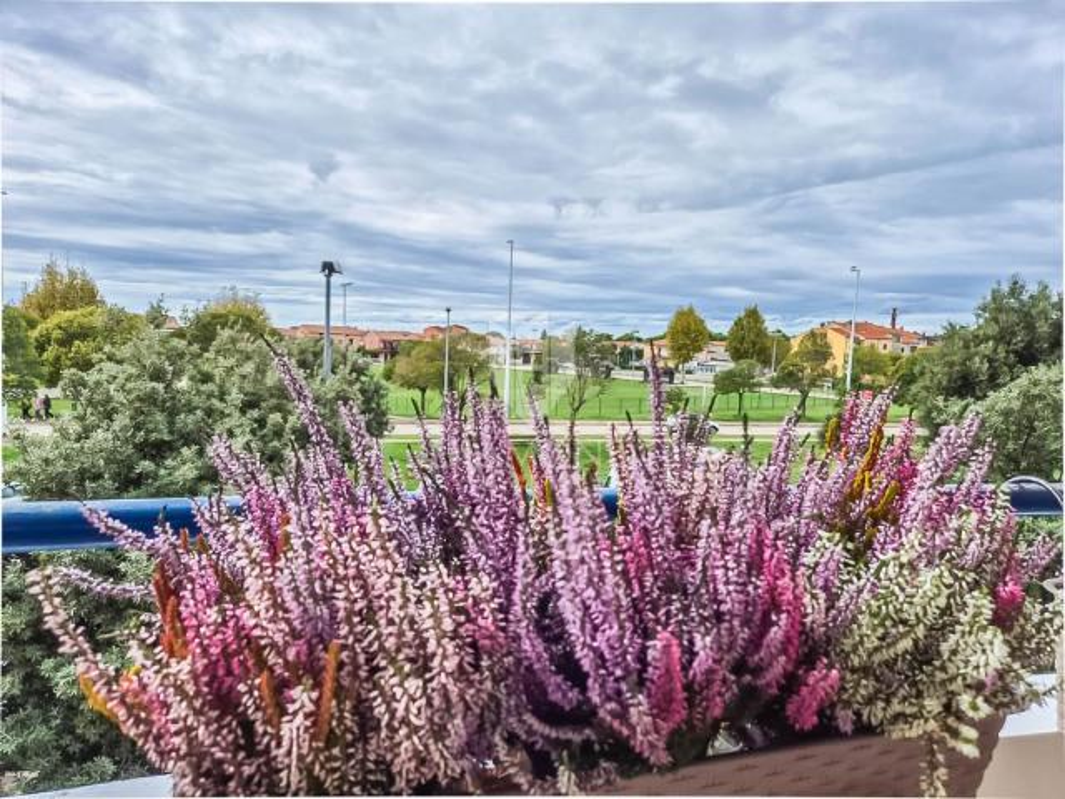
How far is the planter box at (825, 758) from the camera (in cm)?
66.7
